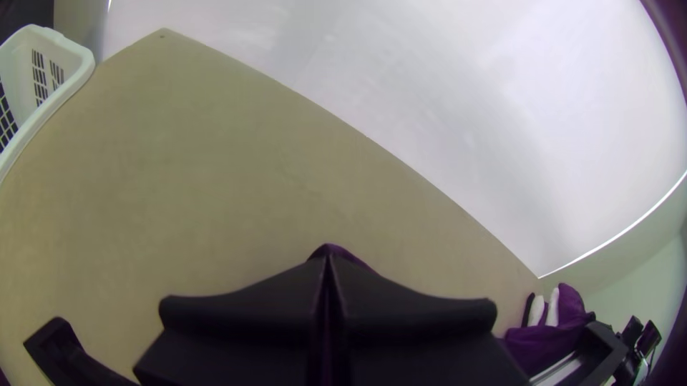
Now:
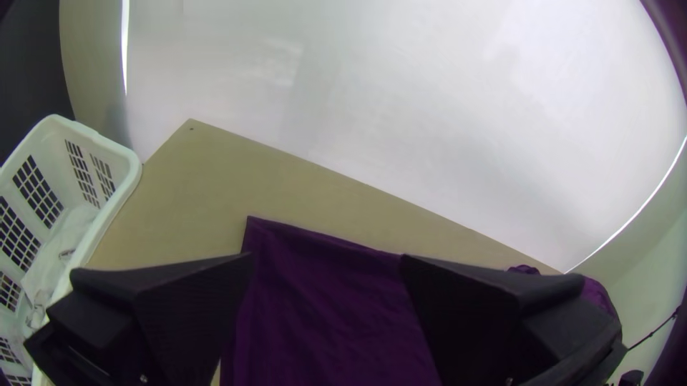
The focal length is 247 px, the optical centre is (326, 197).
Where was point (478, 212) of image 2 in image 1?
[465, 195]
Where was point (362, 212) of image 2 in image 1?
[346, 158]
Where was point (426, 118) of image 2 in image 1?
[432, 75]
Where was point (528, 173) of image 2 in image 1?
[526, 165]
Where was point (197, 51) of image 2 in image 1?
out of view
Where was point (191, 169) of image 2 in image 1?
[148, 74]
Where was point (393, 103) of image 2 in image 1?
[400, 50]
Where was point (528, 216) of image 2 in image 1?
[514, 212]
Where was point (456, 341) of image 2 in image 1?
on the gripper
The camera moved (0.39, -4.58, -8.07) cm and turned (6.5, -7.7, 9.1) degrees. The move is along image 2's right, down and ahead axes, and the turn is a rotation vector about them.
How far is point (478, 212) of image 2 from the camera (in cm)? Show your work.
Match in image 1: (465, 195)
Lens distortion: too large to triangulate
Depth ~ 56.8 cm
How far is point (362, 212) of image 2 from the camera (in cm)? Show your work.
Match in image 1: (346, 158)
Lens distortion: small
Corrected for the turn = (346, 158) rotated by (-6.5, 7.7, -9.1) degrees = (375, 180)
Disparity in y = 180 - 212 = -32 px
Pixels from centre = 180 - 197 = -17 px
Depth = (focal length * move down - pixels from centre * move ahead) / disparity = (247 * (-4.58) - (-17) * (-8.07)) / (-32) = (-1131.26 - 137.19) / (-32) = -1268.45 / (-32) = 39.6 cm
